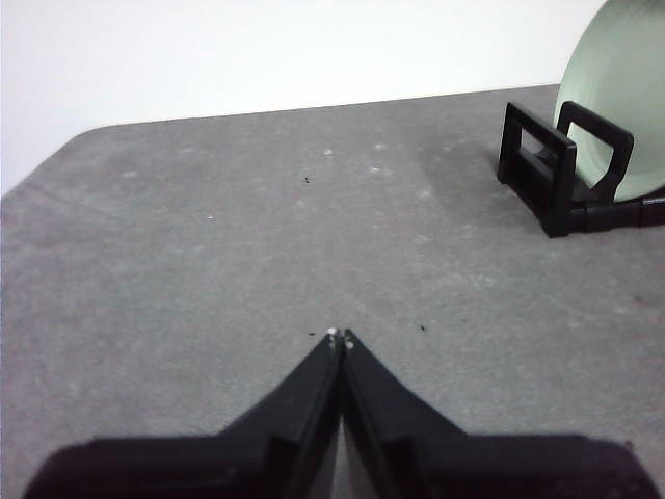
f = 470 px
### Report fingertip-to-plate rack at (x=551, y=181) range.
Distance from the claw tips to the plate rack at (x=551, y=181) is estimated at 32.0cm.

### How long is a straight line from the fingertips to the green plate at (x=624, y=99)?
Distance from the fingertips to the green plate at (x=624, y=99): 42.6cm.

